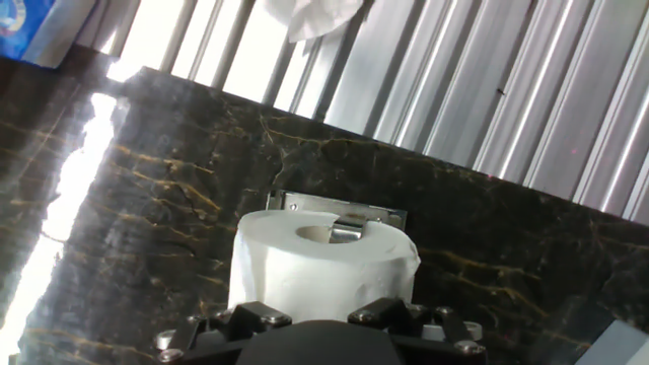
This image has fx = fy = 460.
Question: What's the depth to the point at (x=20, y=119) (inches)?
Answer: I'd say 13.5 inches.

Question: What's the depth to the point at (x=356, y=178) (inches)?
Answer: I'd say 13.4 inches.

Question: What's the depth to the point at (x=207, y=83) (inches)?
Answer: I'd say 13.5 inches.

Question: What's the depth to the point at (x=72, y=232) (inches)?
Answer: I'd say 13.6 inches.

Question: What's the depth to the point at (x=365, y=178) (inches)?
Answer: I'd say 13.4 inches.

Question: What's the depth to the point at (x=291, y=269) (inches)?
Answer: I'd say 6.7 inches.

